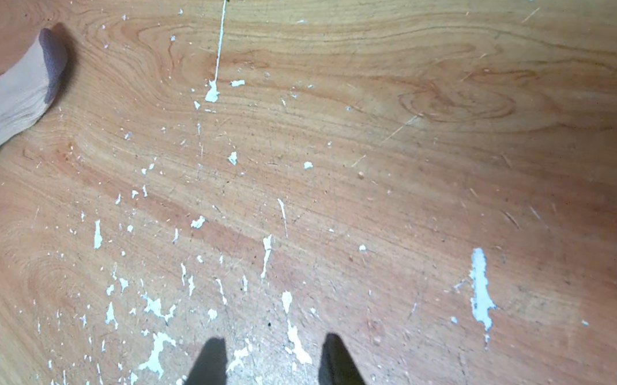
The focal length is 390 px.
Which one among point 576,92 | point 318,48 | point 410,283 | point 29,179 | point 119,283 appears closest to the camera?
point 576,92

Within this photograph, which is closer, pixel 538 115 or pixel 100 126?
pixel 538 115

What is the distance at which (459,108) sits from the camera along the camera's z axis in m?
0.171

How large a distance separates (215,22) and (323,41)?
83 millimetres

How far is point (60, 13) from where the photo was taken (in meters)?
0.333

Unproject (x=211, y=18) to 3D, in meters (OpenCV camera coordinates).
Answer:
(-0.065, -0.109, 0.241)

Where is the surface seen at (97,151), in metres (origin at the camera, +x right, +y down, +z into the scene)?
(-0.167, -0.031, 0.291)

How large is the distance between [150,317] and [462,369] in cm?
18.3

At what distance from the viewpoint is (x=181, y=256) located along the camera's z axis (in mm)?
243

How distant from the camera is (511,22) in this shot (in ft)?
0.533

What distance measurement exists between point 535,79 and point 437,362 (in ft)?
0.374

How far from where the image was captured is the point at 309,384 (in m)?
0.201

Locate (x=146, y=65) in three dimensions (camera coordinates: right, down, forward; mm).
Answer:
(-122, -89, 270)

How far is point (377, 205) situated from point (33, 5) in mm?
405

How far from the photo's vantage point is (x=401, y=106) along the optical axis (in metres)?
0.183

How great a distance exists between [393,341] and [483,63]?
0.119 metres

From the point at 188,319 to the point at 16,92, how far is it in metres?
0.284

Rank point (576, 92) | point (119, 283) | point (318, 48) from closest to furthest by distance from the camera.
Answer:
point (576, 92)
point (318, 48)
point (119, 283)

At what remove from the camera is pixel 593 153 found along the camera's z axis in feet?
0.495

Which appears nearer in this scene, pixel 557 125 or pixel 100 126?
pixel 557 125

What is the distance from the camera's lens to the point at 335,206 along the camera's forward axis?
0.197 m

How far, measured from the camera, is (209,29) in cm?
24.2

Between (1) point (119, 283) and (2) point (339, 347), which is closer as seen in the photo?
(2) point (339, 347)
